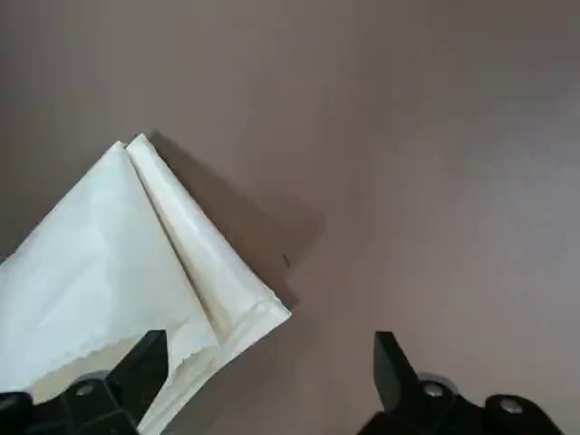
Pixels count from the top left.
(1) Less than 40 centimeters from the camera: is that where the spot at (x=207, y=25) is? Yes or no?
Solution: yes
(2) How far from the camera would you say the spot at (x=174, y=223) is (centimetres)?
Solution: Close to 24.0 centimeters.
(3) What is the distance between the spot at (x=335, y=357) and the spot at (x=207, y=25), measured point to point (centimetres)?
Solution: Just about 28.2 centimeters.
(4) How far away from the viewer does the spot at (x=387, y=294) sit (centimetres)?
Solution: It's about 29.2 centimeters away.
